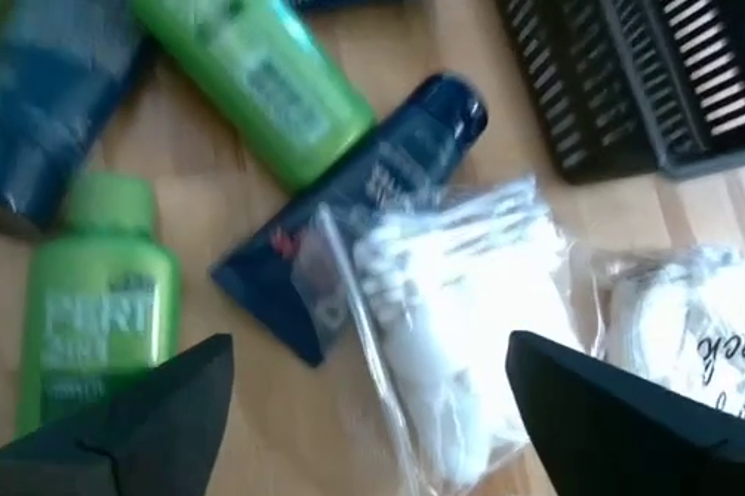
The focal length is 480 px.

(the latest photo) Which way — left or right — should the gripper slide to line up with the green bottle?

Left.

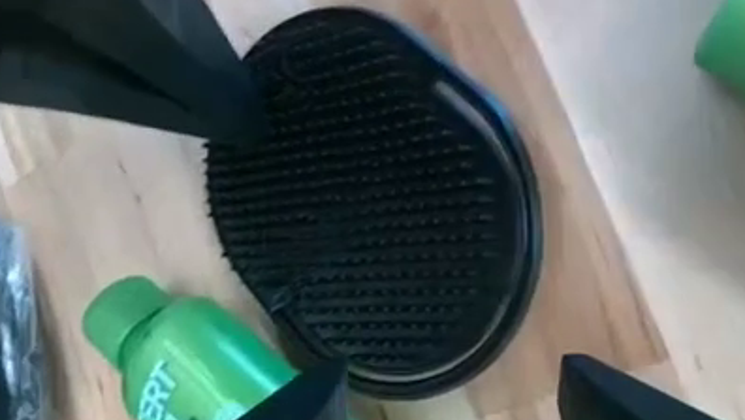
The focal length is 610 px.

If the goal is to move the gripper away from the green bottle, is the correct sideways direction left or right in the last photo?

Right.

